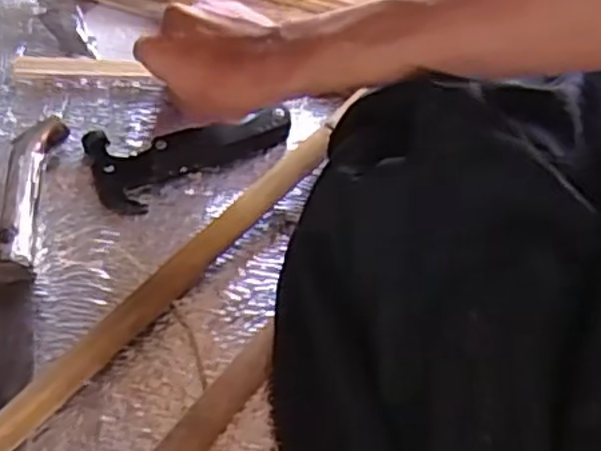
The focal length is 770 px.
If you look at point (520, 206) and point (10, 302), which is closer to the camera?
point (520, 206)

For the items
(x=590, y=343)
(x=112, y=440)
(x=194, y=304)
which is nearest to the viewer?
(x=590, y=343)

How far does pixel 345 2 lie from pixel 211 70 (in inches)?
8.50

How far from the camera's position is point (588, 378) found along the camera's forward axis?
0.42 m

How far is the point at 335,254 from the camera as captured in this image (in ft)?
1.50

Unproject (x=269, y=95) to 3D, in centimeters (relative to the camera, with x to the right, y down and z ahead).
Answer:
(-2.2, -8.9, 52.2)

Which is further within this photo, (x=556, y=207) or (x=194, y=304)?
(x=194, y=304)

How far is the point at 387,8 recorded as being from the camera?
1.566ft

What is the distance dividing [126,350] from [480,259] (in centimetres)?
22.4

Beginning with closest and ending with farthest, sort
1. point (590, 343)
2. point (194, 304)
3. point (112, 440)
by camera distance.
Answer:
point (590, 343), point (112, 440), point (194, 304)

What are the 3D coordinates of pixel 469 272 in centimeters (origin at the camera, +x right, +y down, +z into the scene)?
(9.0, 2.5, 44.9)

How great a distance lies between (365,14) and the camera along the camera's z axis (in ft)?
1.58

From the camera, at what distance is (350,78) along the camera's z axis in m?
0.49

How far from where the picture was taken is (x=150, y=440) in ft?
1.55

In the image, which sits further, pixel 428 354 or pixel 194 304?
pixel 194 304

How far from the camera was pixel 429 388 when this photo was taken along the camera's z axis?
0.44 m

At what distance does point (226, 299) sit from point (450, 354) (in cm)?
15.9

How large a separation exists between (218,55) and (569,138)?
0.729ft

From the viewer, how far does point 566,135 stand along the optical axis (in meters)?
0.47

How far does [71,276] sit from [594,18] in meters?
0.36

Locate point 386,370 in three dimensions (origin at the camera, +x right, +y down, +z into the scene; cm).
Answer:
(4.5, 7.9, 45.2)

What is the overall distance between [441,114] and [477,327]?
11.9 centimetres

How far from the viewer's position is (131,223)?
0.55m
